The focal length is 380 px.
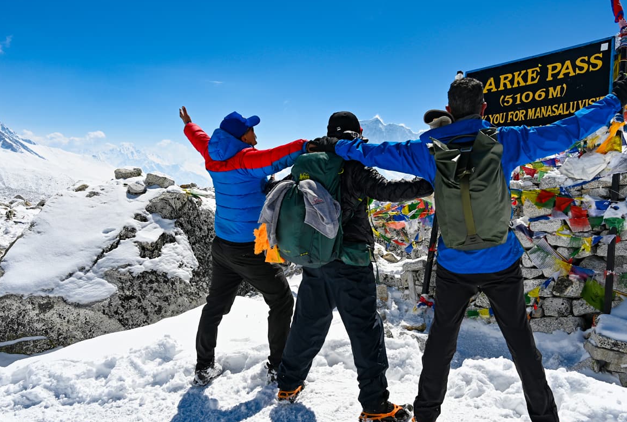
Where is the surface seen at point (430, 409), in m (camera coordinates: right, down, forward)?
(0.79, 1.34, 2.56)

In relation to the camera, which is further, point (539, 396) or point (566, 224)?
point (566, 224)

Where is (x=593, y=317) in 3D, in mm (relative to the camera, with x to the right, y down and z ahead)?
(3814, 1443, 5014)

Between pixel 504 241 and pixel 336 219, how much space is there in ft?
3.55

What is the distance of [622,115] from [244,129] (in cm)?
491

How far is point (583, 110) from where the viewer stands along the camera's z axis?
2.27 m

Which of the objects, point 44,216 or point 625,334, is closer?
point 625,334

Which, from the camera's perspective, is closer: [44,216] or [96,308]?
[96,308]

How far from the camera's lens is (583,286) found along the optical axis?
202 inches

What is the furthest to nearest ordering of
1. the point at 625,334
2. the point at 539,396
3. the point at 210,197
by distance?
1. the point at 210,197
2. the point at 625,334
3. the point at 539,396

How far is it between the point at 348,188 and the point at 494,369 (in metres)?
2.07

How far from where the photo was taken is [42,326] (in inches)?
177

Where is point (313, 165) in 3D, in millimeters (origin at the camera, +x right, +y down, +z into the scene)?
(3, -330, 2760)

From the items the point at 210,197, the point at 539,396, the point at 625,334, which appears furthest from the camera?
the point at 210,197

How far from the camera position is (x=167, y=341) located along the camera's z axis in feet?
13.0

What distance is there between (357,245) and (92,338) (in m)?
3.54

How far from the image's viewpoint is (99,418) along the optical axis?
10.0ft

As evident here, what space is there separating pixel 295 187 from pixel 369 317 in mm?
1088

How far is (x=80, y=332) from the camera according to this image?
4.56m

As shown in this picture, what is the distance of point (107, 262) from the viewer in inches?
202

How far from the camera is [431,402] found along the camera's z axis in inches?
100

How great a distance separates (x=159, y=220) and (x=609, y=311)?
21.1 ft

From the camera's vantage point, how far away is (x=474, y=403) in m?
2.96
